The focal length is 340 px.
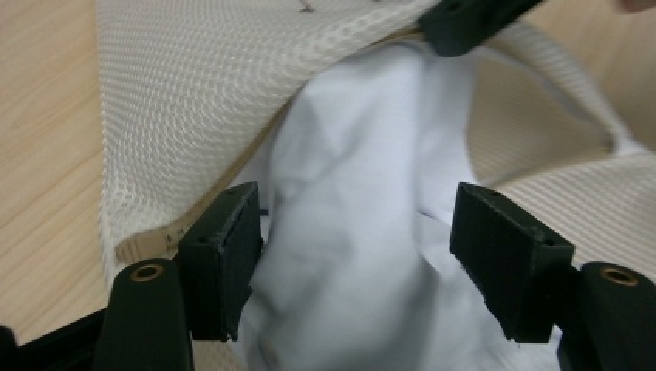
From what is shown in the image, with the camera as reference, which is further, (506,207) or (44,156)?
(44,156)

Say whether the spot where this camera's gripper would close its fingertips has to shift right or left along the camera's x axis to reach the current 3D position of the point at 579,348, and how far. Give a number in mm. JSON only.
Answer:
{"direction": "right", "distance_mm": 30}

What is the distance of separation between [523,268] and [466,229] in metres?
0.022

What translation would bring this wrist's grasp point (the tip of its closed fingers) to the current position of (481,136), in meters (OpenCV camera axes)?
(0.091, -0.038, 0.106)

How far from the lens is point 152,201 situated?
0.421 ft

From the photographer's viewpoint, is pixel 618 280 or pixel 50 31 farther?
pixel 50 31

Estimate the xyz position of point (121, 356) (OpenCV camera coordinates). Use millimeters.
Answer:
(-28, 24, 46)

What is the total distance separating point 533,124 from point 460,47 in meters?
0.146

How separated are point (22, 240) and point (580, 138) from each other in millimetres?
341

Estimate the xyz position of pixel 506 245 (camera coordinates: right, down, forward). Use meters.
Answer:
(0.038, 0.013, 0.071)

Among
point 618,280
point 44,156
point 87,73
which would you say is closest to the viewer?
point 618,280

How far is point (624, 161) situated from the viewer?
0.218m

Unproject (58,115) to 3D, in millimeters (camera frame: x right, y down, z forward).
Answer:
(-167, -43, 206)

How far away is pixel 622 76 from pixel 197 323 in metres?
0.324

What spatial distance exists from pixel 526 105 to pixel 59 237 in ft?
0.980

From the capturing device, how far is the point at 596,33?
0.863 ft

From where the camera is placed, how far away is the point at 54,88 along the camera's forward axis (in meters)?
0.213

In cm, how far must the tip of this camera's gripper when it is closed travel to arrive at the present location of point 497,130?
15.6

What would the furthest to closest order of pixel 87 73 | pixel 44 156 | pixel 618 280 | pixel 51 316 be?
pixel 87 73 > pixel 44 156 > pixel 51 316 > pixel 618 280

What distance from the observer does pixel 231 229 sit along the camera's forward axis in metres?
0.072

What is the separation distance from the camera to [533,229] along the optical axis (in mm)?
67

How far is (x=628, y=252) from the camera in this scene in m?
0.194

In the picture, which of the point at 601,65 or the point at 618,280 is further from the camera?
the point at 601,65

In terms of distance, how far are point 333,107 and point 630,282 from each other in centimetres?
7.6

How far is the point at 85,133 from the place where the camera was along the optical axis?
0.202 meters

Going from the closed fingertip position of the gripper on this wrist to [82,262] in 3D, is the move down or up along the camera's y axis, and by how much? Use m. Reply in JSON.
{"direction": "down", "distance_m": 0.034}

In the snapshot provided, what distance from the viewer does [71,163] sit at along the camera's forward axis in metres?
0.194
